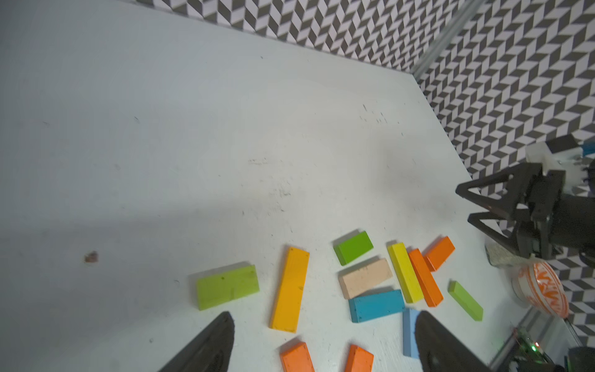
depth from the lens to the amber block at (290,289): 10.0 inches.
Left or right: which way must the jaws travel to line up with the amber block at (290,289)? Left.
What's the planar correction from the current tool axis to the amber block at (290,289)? Left 1.1 inches / down 4.8 inches.
